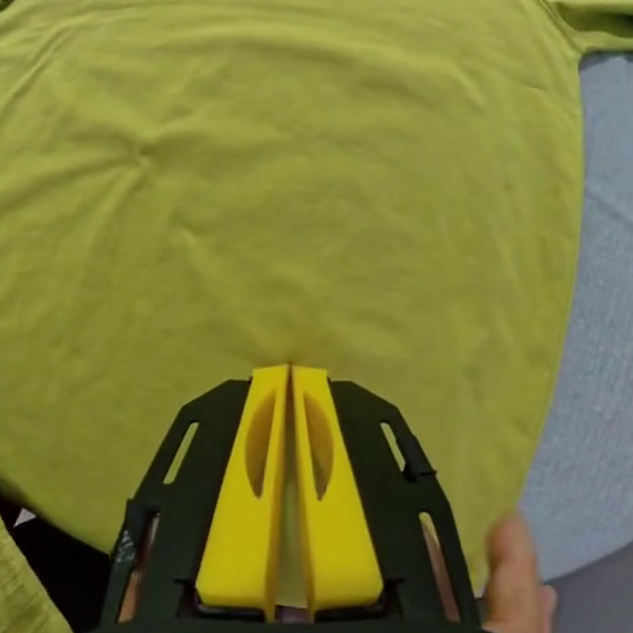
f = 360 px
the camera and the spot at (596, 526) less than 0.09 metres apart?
no
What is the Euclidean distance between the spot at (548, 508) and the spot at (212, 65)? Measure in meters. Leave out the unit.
0.424
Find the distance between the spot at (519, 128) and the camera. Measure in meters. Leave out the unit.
0.243
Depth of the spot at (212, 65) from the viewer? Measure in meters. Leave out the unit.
0.238
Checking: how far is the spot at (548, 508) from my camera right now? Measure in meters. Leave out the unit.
0.224
